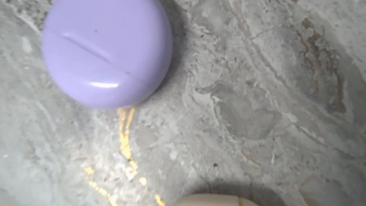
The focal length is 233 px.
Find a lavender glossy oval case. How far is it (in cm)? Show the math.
Pixel: (107, 41)
Edge pixels: (42, 40), (172, 40)
Size in pixels = 172 − 42 = 130 px
True size ≈ 4.7 cm
Distance = focal length × true size / size in pixels = 233 × 4.7 / 130 = 8.4 cm
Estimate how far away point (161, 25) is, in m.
0.087
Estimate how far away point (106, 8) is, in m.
0.084
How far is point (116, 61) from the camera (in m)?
0.083
